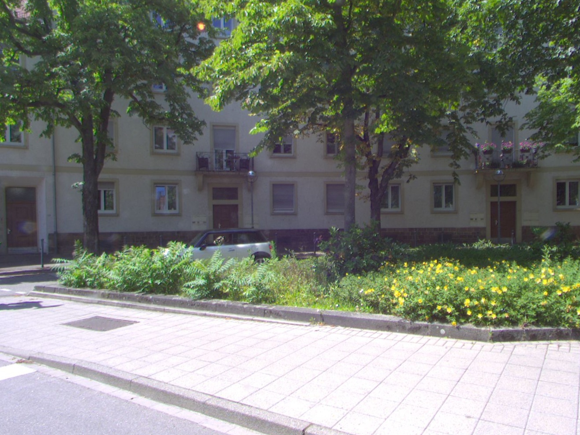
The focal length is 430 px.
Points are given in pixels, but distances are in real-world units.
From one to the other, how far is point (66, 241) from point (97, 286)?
13432mm

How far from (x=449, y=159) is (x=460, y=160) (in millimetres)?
606

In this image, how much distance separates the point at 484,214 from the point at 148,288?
20.1 metres

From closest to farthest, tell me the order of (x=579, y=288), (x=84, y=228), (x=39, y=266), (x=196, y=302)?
1. (x=579, y=288)
2. (x=196, y=302)
3. (x=39, y=266)
4. (x=84, y=228)

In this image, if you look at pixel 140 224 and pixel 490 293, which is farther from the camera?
pixel 140 224

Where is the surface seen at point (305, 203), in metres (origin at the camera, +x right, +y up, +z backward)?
(0.89, 0.77, -24.16)

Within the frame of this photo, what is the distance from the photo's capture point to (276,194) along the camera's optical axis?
24.2 m

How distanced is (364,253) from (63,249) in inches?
716

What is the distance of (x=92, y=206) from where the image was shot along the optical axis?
18.4 metres

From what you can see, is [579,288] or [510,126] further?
[510,126]

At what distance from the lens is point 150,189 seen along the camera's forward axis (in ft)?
74.3

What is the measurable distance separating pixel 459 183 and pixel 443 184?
3.79 metres

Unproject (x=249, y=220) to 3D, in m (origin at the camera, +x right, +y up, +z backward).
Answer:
(-2.19, -0.19, -23.82)

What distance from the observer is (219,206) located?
2374 cm

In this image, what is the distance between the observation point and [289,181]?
79.0ft

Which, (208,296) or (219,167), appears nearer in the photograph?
(208,296)

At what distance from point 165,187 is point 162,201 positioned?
2.59ft

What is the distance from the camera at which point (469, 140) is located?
77.3ft

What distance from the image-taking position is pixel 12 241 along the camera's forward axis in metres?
21.0

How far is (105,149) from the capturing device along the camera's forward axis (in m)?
18.6

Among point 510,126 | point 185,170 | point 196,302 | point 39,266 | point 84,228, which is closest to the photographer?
point 196,302

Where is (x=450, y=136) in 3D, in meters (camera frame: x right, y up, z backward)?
(7.30, 3.51, -19.47)

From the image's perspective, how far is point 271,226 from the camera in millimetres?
23982
